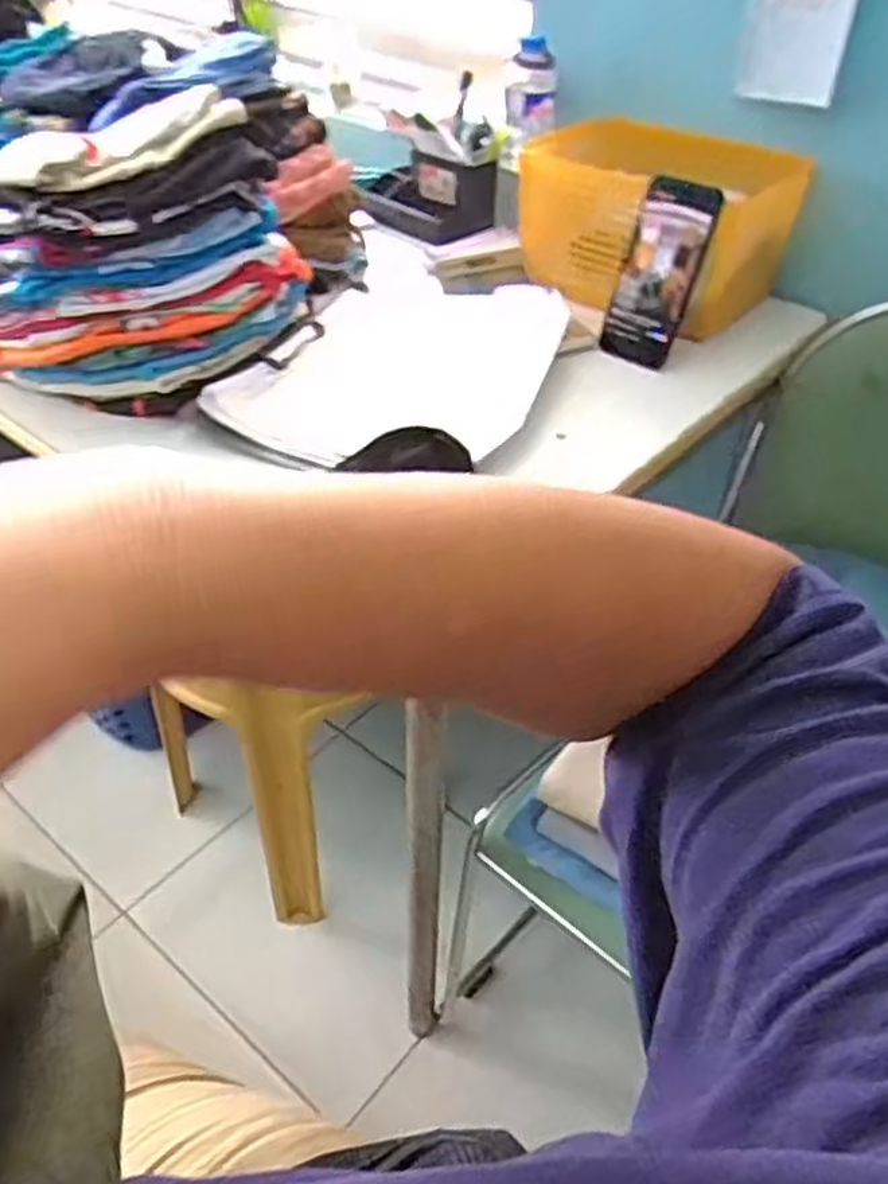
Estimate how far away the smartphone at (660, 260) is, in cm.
82.7
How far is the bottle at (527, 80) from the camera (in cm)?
100.1
